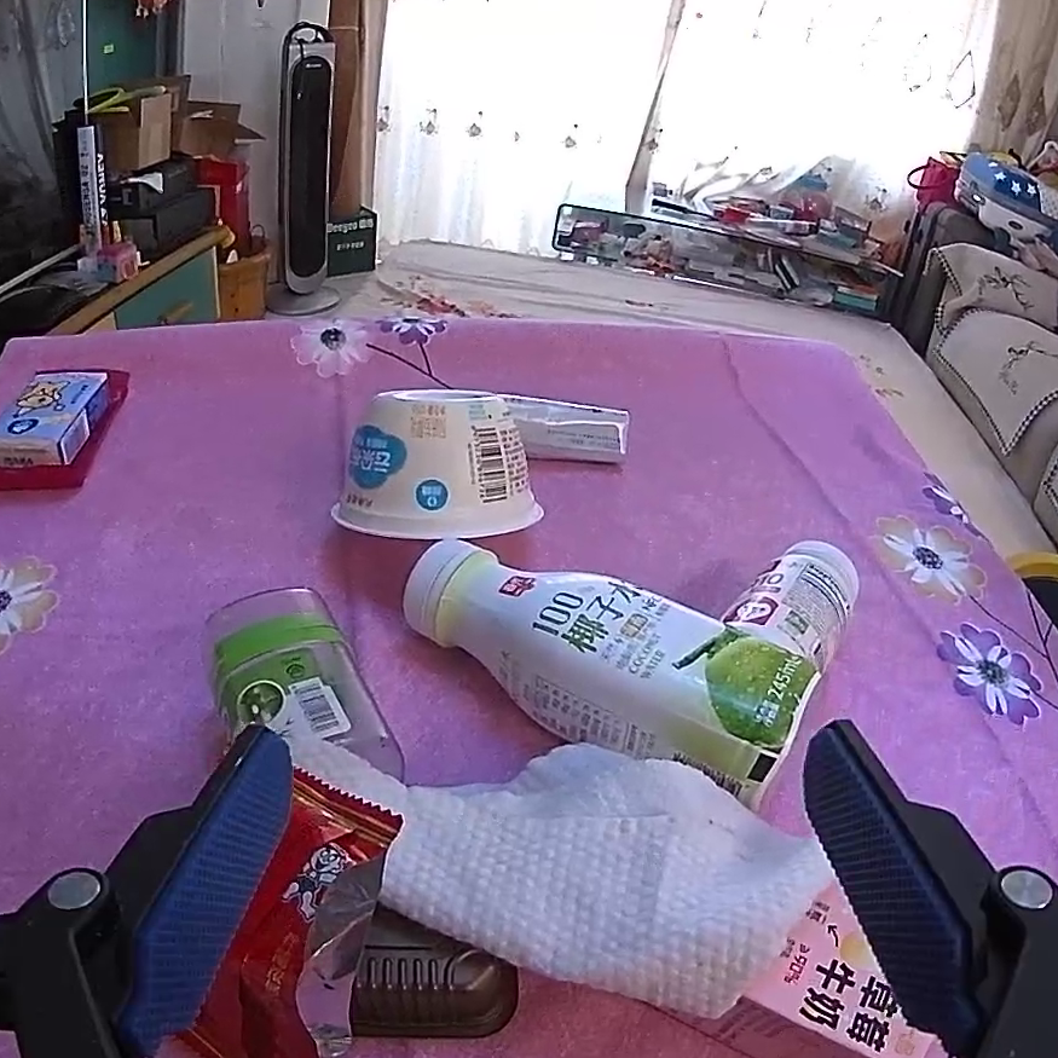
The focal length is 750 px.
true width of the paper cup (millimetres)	75
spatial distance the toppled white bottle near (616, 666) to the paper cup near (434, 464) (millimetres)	112
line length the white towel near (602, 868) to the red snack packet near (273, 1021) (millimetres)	90
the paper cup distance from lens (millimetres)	289
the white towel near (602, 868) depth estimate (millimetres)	177
